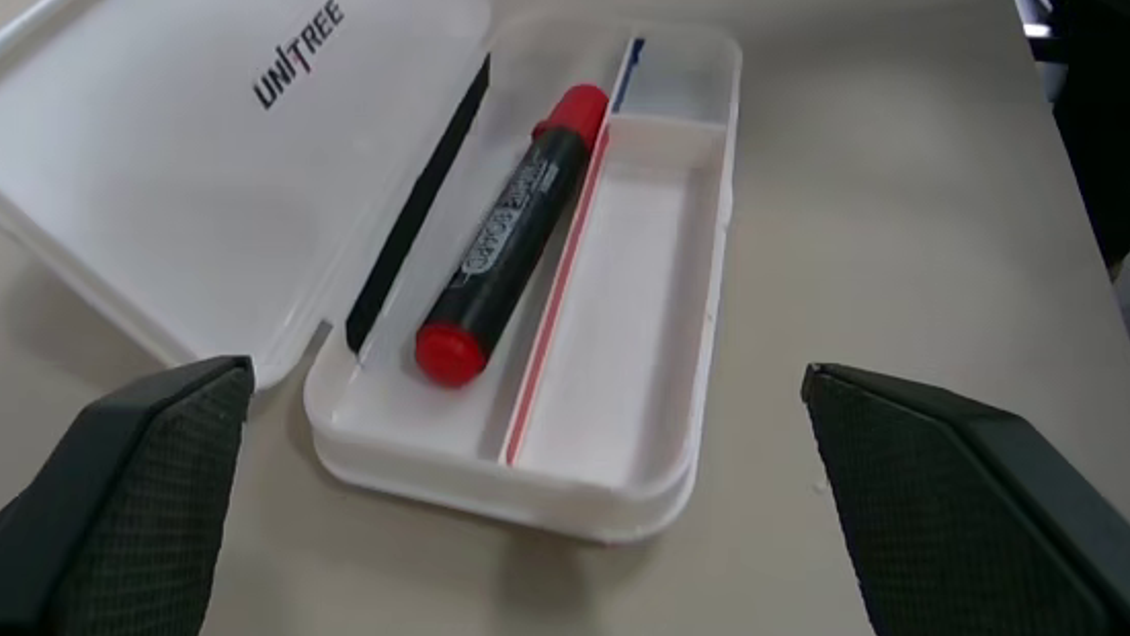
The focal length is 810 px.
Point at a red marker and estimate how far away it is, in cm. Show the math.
Position in the image: (515, 232)
Endpoints: (485, 217), (542, 250)
Size in pixels = sqrt((542 - 485)^2 + (250 - 217)^2) = 66 px
Actual size: about 1.8 cm
Depth = focal length * actual size / size in pixels = 810 * 1.8 / 66 = 22.1 cm
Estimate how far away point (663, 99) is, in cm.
26.7
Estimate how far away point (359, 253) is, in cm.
22.1
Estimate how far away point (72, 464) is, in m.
0.068
